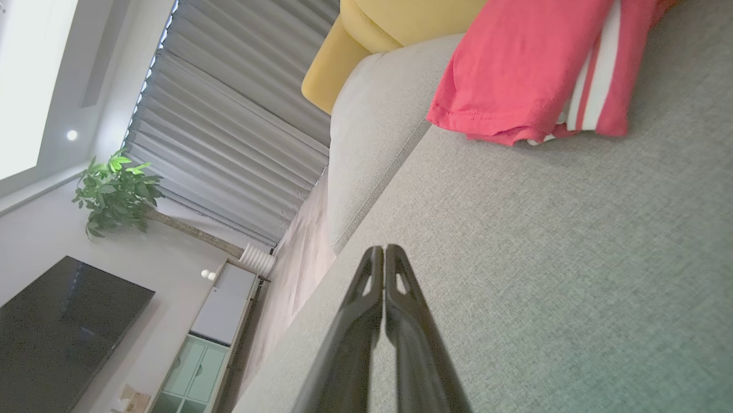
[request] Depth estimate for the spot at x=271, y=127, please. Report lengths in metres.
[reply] Approximately 3.63 m.
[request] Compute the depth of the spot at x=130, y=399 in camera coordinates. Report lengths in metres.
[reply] Approximately 1.82 m.
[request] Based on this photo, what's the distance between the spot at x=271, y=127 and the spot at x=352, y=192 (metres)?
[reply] Approximately 3.23 m.
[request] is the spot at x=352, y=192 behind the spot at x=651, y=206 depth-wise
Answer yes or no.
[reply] Yes.
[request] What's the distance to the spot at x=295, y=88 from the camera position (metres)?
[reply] Approximately 3.51 m.
